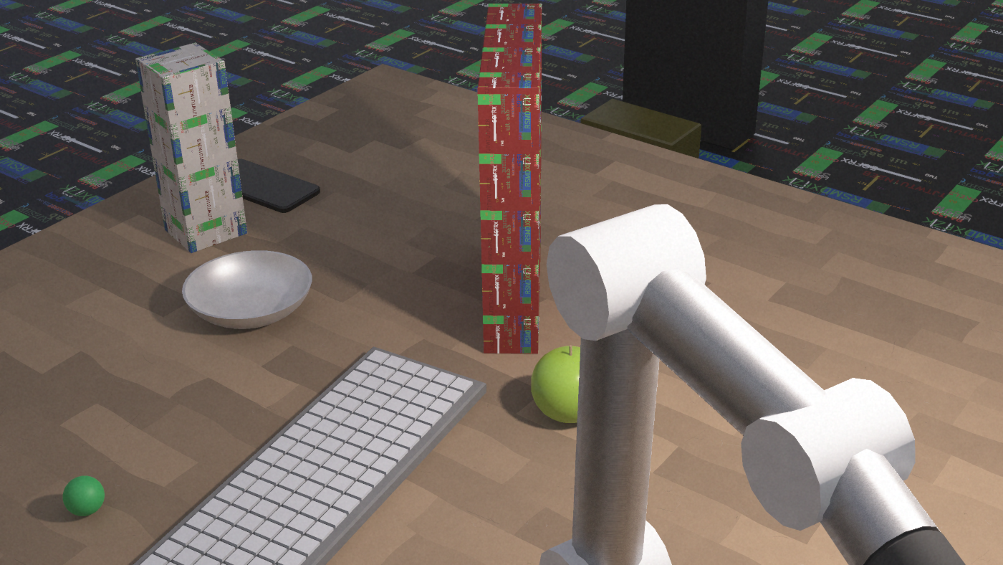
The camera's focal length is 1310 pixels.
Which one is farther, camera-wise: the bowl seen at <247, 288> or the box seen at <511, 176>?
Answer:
bowl
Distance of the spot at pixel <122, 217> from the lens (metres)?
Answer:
1.56
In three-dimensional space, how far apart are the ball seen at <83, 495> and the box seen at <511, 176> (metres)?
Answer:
0.47
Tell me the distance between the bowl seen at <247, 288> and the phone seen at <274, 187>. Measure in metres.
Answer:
0.22
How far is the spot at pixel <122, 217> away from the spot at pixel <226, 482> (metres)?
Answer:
0.54
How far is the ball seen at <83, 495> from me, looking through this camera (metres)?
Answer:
1.10
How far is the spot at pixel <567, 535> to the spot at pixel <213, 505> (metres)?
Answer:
0.30
